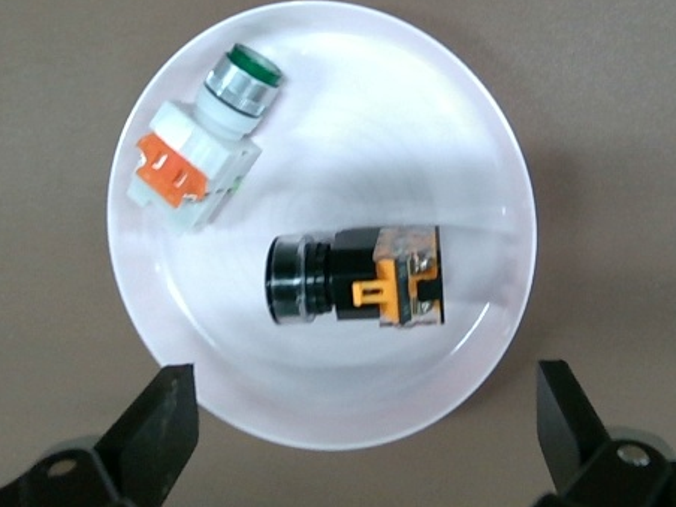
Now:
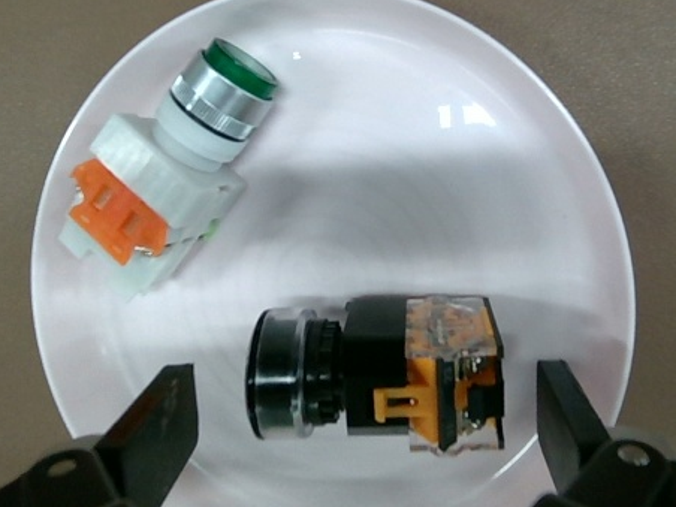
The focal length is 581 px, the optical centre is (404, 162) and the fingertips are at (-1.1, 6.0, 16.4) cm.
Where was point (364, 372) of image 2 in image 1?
[346, 271]
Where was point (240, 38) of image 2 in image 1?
[253, 42]
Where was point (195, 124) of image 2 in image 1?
[223, 106]
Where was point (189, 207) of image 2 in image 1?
[221, 165]
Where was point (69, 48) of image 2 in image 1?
[126, 53]
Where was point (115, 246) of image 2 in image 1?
[169, 194]
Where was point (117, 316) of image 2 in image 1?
[169, 250]
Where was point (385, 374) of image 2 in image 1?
[360, 271]
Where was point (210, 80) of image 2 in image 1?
[233, 73]
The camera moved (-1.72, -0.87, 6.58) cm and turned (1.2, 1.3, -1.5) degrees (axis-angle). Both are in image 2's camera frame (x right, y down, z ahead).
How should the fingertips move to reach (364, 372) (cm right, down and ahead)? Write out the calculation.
Match in image 1: (346, 271)
Lens distortion: small
With the camera's turn undone = (346, 271) rotated by (-1.2, -1.3, 1.5) degrees = (329, 282)
Parallax in y = 282 - 372 = -90 px
Pixels from centre = 282 - 162 = 120 px
Depth = (focal length * move down - pixels from centre * move ahead) / parallax = (581 * (-0.87) - 120 * 6.58) / (-90) = (-505.47 - 789.6) / (-90) = -1295.07 / (-90) = 14.4 cm
Right of the camera = (x - centre x) * depth / focal length = (364 - 404) * 14.4 / 581 = -1.0 cm
Down from the camera = (y - centre y) * depth / focal length = (372 - 162) * 14.4 / 581 = 5.2 cm
Offset = (right, down, depth) - fingertips = (-1.0, 5.2, 14.4) - (-1.1, 6.0, 16.4) = (0.1, -0.8, -2.0) cm
Would closing now pinch that exact spot? yes
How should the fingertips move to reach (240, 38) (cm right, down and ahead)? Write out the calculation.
Match in image 1: (253, 42)
Lens distortion: small, but there's too little parallax to triangulate reliably
Depth ~ 17.8 cm
Right of the camera = (x - centre x) * depth / focal length = (240 - 404) * 17.8 / 581 = -5.0 cm
Down from the camera = (y - centre y) * depth / focal length = (38 - 162) * 17.8 / 581 = -3.8 cm
Offset = (right, down, depth) - fingertips = (-5.0, -3.8, 17.8) - (-1.1, 6.0, 16.4) = (-3.9, -9.8, 1.4) cm
Would closing now pinch that exact spot? no
